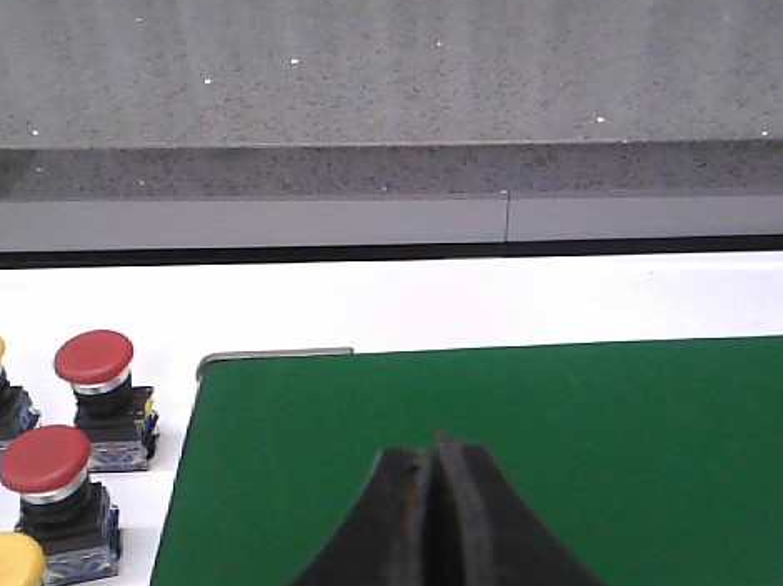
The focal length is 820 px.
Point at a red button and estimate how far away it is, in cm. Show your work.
Pixel: (44, 458)
Opposite edges: (0, 460), (87, 460)
Span in pixels = 87 - 0 = 87 px
Physical span ≈ 3.7 cm
Depth = focal length × physical span / span in pixels = 820 × 3.7 / 87 = 34.9 cm
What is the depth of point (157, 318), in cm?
55.6
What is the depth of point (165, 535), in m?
0.334
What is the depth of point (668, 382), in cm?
40.3
